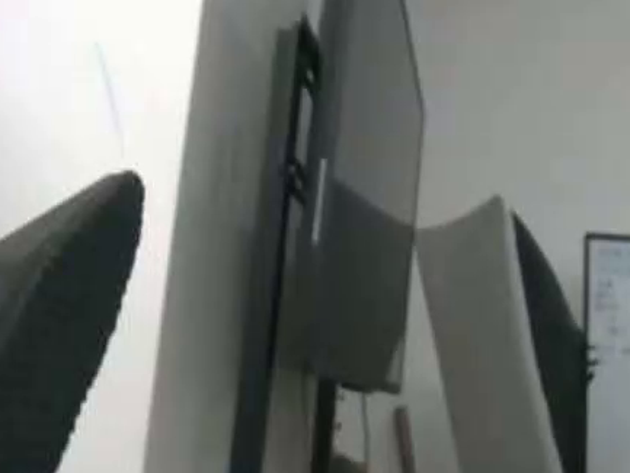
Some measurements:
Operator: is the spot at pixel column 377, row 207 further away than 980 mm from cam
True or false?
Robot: True
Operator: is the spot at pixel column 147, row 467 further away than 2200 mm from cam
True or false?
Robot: False
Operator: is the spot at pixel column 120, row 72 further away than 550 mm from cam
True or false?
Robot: True
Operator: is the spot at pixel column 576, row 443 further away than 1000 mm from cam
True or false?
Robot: True
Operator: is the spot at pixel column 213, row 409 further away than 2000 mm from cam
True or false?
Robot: False
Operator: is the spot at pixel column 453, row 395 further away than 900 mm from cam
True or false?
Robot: True
